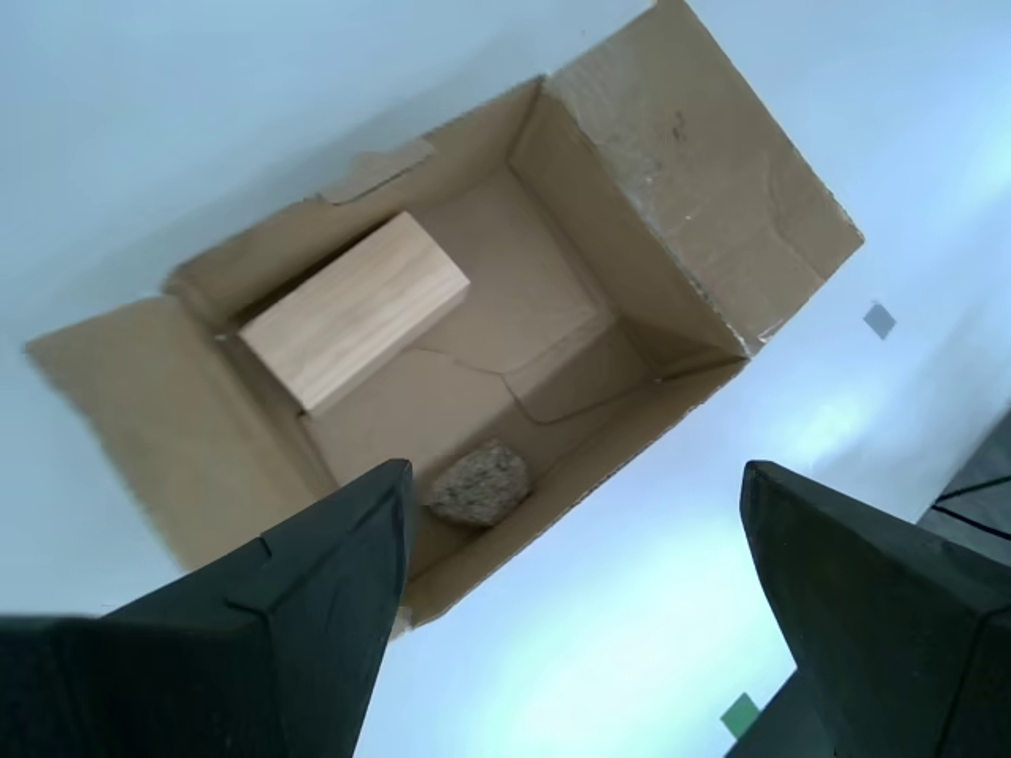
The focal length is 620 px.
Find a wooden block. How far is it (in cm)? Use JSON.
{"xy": [373, 300], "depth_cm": 36.7}
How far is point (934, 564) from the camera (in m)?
0.067
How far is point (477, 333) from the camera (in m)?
0.418
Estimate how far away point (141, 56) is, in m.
0.404
